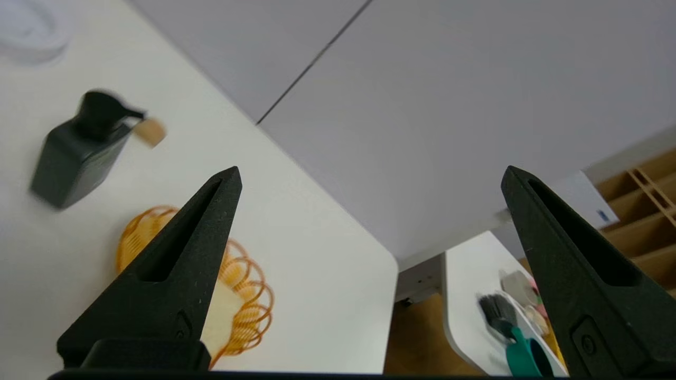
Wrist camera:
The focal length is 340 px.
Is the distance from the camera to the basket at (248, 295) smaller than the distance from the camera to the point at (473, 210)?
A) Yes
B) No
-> A) Yes
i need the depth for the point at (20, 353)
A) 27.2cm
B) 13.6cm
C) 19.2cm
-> A) 27.2cm
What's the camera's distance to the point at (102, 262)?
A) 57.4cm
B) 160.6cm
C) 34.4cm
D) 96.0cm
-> C) 34.4cm
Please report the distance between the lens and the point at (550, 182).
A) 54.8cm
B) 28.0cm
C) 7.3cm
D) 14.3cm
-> A) 54.8cm
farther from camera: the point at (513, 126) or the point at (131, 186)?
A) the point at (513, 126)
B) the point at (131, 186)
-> A) the point at (513, 126)
